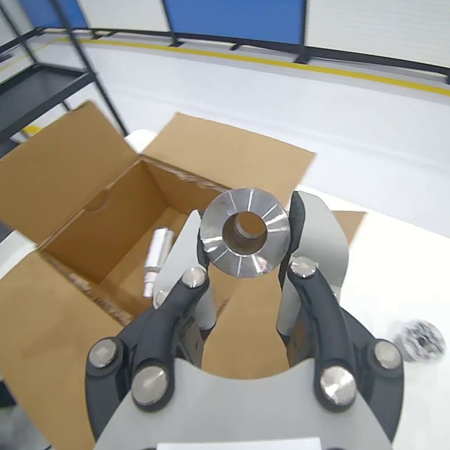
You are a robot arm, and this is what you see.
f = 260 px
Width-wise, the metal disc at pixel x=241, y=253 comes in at 4cm.
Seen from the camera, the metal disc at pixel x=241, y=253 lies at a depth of 10cm.
